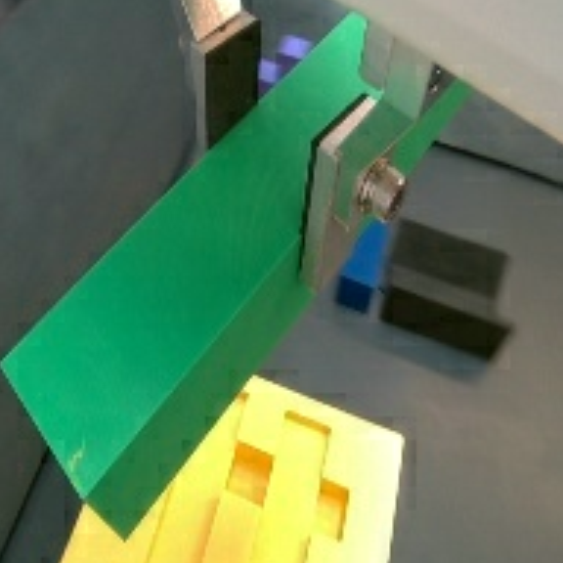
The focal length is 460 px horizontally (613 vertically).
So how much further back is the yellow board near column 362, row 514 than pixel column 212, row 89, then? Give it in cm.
21.0 cm.

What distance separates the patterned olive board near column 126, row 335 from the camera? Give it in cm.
Not in the image.

